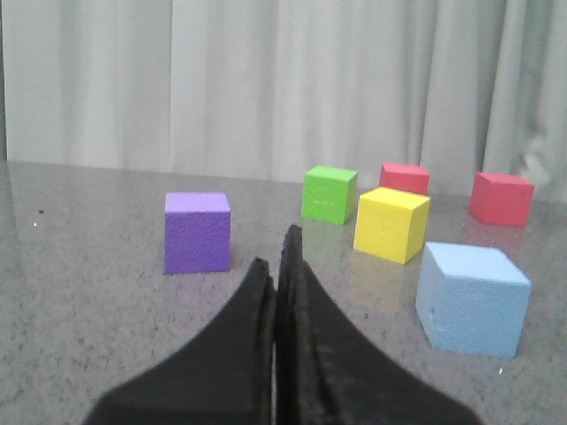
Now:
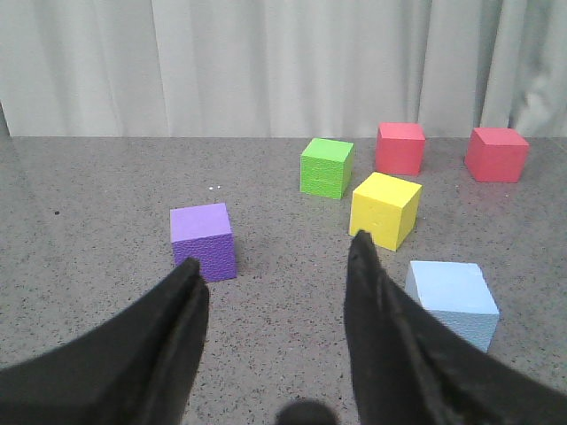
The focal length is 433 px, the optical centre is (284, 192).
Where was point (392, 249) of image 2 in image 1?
[401, 262]
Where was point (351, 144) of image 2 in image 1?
[355, 172]
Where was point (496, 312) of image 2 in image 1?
[527, 285]
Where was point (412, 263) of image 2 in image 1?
[427, 245]
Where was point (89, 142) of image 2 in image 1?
[86, 170]
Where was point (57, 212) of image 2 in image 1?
[41, 211]
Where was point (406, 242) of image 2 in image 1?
[415, 258]
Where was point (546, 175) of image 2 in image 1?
[553, 224]
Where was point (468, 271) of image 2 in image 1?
[489, 253]
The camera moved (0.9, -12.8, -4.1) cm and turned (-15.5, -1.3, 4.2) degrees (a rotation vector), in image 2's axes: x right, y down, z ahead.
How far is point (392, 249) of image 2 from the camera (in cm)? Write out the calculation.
Same point in image 1: (401, 262)
Lens distortion: small
With the camera's turn undone = (401, 262) rotated by (15.5, 1.3, -4.2) degrees = (412, 135)
Shift in y = 135 - 249 = -114 px
Pixels from centre = 135 - 192 = -57 px
Depth = (focal length * move down - pixels from centre * move ahead) / shift = (433 * (-12.8) - (-57) * (-4.1)) / (-114) = (-5542.4 - 233.7) / (-114) = -5776.1 / (-114) = 50.7 cm
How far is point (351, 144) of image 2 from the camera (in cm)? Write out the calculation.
Same point in image 1: (355, 172)
Lens distortion: small
With the camera's turn undone = (355, 172) rotated by (15.5, 1.3, -4.2) degrees = (363, 44)
Shift in y = 44 - 144 = -100 px
Pixels from centre = 44 - 192 = -148 px
Depth = (focal length * move down - pixels from centre * move ahead) / shift = (433 * (-12.8) - (-148) * (-4.1)) / (-100) = (-5542.4 - 606.8) / (-100) = -6149.2 / (-100) = 61.5 cm
